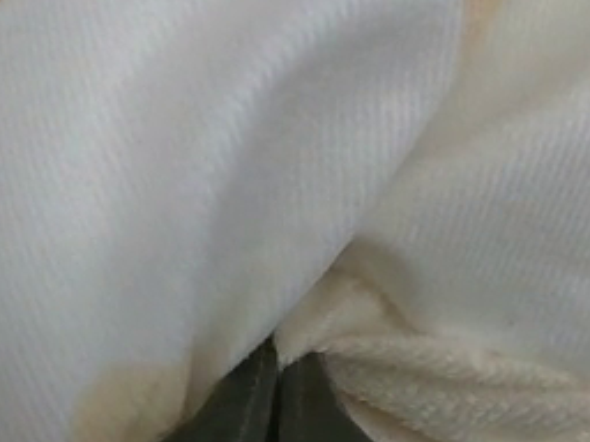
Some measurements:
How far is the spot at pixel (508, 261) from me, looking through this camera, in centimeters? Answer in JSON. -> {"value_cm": 13.7}
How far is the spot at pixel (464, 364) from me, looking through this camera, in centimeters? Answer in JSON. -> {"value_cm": 14.1}
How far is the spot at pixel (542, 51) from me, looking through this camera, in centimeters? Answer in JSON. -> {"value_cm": 13.4}
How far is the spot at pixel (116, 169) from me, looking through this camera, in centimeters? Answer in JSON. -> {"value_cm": 10.8}
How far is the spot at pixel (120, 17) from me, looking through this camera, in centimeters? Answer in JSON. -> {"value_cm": 11.1}
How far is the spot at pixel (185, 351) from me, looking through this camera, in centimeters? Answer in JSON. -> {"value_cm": 11.5}
